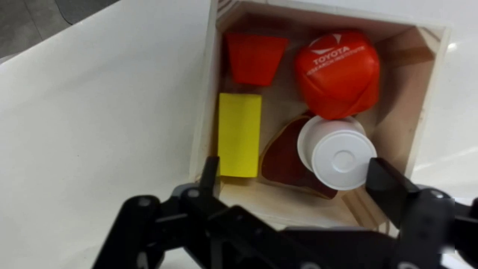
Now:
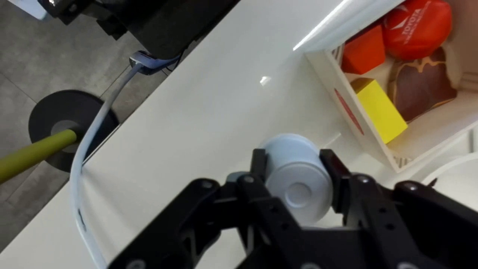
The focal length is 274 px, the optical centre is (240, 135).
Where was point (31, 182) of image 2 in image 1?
hidden
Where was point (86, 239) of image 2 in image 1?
out of view
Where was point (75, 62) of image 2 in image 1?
hidden
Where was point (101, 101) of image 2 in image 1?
hidden
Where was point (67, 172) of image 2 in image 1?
hidden
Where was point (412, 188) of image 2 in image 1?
on the gripper
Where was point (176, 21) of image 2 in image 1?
out of view
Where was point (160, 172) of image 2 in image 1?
[5, 140]
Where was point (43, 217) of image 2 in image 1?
out of view
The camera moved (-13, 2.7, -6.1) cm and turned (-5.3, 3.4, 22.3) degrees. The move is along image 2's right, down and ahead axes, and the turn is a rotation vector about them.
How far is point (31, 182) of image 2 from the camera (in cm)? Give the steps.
In image 1: hidden, so can't triangulate
Depth: about 126.1 cm
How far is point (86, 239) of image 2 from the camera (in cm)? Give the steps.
In image 1: out of view, so can't triangulate
Depth: about 31.4 cm
